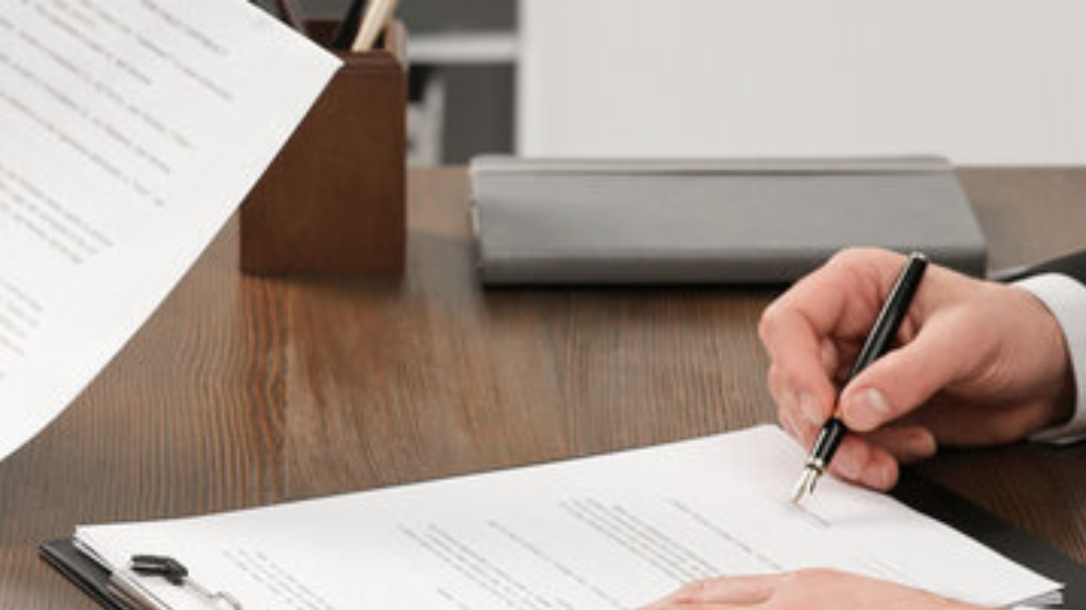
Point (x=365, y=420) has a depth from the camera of 4.7 feet.
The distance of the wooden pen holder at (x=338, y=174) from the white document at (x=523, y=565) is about 1.1 feet.
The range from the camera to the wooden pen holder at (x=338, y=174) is 5.1 feet.
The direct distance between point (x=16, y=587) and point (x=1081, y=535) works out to 1.3 feet.
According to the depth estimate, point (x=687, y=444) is 4.6 feet from the camera.
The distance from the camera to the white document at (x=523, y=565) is 4.2 feet.
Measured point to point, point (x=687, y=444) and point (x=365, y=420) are 0.4 feet apart.
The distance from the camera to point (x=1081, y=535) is 4.4 feet.
